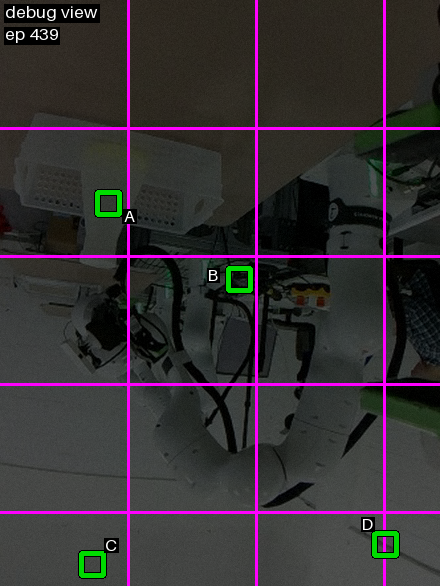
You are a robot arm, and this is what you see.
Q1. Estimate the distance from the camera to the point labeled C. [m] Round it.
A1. about 3.8 m

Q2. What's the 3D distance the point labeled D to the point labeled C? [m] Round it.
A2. about 2.6 m

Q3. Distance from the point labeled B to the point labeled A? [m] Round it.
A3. about 1.6 m

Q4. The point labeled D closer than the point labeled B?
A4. no

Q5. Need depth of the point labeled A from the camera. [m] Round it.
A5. about 0.6 m

